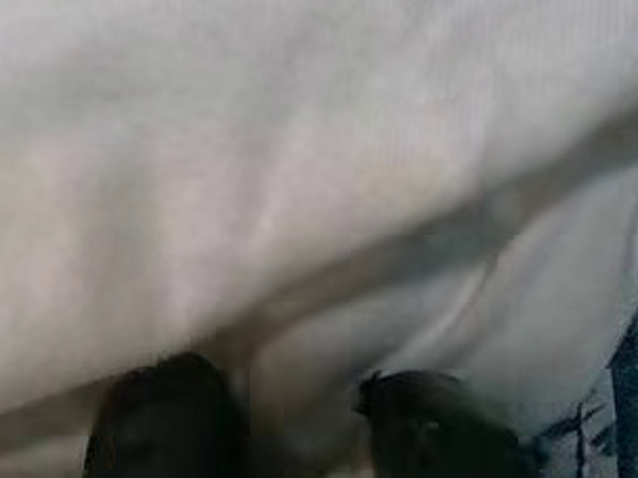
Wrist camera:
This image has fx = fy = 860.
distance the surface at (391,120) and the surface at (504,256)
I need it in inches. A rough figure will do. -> 1 inch
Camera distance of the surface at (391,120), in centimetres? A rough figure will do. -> 8 centimetres
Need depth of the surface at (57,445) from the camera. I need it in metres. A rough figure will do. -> 0.08 metres
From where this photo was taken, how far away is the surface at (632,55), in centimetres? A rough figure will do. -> 8 centimetres
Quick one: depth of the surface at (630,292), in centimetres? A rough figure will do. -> 11 centimetres
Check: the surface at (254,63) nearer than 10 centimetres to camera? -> Yes
